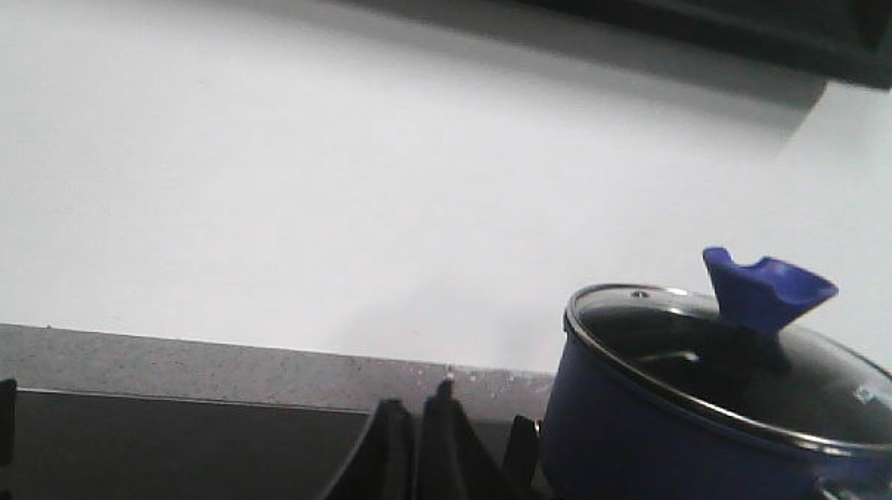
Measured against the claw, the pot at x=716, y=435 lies right.
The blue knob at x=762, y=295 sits 26.6 centimetres from the gripper's fingertips.
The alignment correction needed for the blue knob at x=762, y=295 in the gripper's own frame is 15.8 centimetres to the right and 6.6 centimetres down.
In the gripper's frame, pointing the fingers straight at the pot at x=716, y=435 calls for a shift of 12.2 centimetres to the right and 10.3 centimetres down.
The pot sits 29.5 centimetres from the camera.
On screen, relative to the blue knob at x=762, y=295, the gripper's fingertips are lower.
